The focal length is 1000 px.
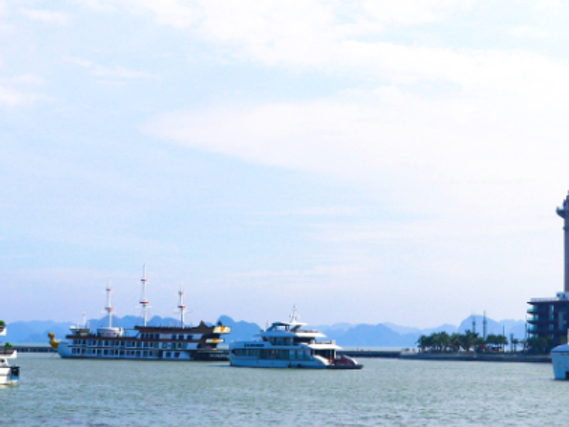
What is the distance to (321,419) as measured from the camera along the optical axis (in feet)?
235

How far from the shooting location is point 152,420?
6985 centimetres

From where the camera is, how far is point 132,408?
80621 millimetres

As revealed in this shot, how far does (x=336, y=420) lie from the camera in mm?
70654
